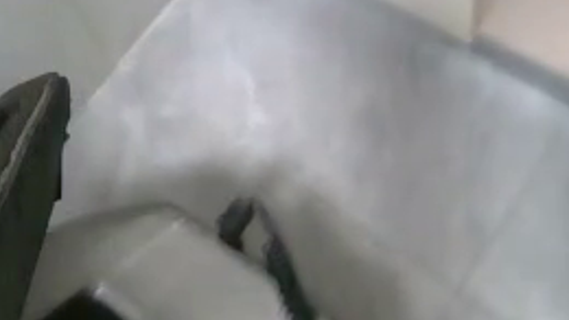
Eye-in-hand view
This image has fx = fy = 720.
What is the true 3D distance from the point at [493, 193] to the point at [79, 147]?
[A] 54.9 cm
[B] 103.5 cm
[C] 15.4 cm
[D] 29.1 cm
[A]

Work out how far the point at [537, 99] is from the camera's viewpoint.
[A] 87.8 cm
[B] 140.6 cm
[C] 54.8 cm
[A]

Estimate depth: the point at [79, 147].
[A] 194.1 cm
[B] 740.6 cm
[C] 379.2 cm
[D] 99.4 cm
[D]

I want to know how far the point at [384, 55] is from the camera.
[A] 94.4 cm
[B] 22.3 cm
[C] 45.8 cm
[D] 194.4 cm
[A]

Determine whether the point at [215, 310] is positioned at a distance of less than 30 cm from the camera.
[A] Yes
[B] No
[B]

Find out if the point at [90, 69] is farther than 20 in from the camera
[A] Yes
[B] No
[A]

